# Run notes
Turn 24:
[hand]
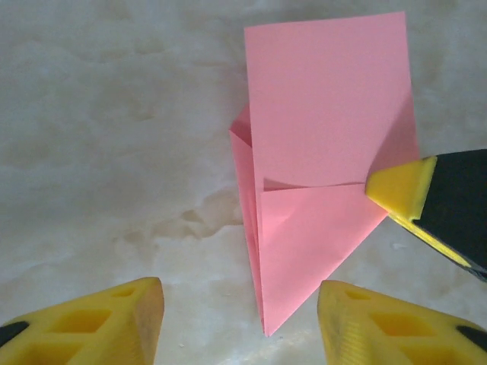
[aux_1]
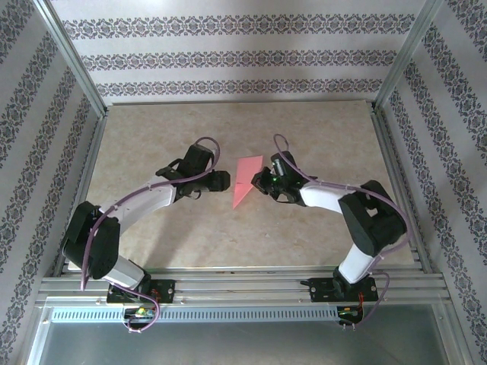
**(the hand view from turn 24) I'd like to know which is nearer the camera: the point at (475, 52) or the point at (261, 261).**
The point at (261, 261).

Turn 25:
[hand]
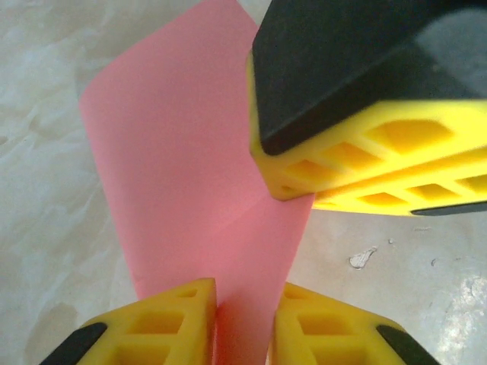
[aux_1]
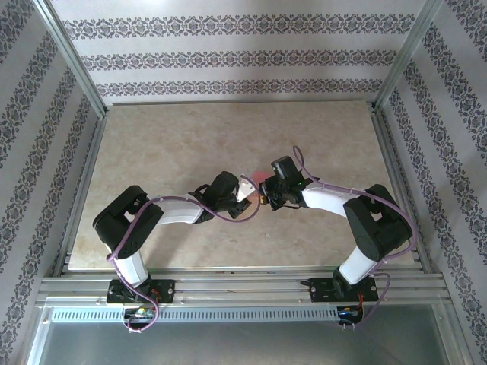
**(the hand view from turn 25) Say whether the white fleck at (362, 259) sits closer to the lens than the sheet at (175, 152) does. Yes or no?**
Yes.

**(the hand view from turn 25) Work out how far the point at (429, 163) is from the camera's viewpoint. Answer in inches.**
2.2 inches.

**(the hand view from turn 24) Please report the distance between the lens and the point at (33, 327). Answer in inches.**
2.4 inches.

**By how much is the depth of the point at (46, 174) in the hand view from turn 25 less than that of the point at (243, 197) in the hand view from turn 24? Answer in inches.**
2.3 inches.

